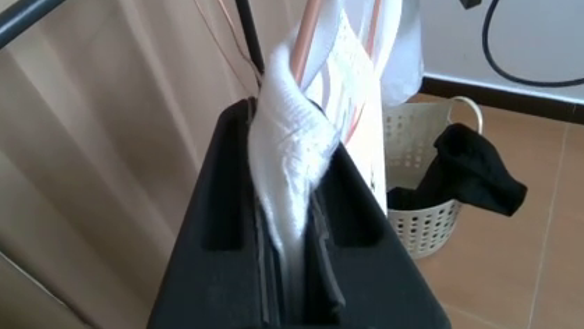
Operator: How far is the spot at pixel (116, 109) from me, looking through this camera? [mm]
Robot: I'd say 761 millimetres.
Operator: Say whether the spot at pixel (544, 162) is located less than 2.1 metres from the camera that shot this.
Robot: yes
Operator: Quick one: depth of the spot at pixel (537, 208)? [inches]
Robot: Close to 56.8 inches.
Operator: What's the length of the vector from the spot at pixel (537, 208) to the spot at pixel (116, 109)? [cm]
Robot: Estimated: 125.4 centimetres.
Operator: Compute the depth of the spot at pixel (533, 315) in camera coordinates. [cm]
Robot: Somewhere near 124.8 centimetres.
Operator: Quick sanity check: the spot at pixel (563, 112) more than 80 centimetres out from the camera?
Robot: yes
